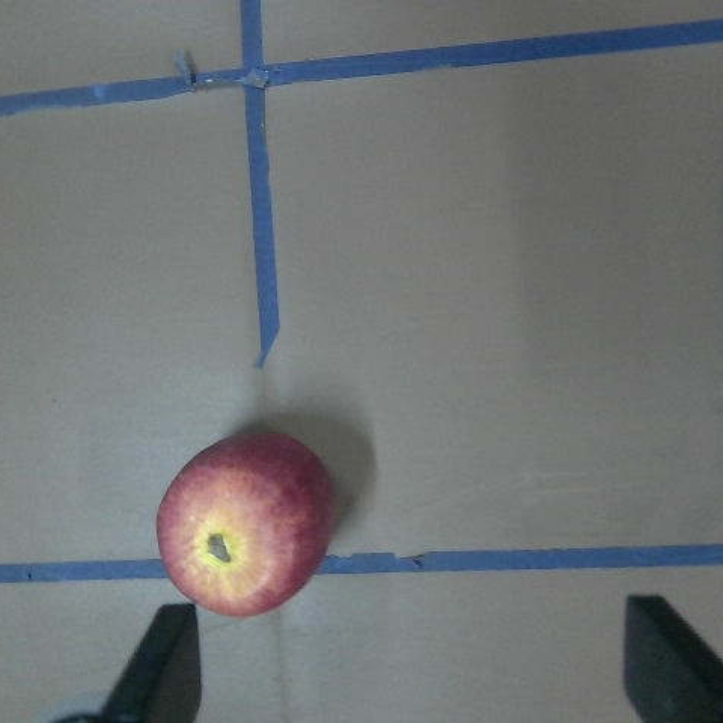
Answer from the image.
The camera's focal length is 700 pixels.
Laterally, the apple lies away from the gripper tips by two inches to the left.
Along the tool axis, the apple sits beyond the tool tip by five inches.
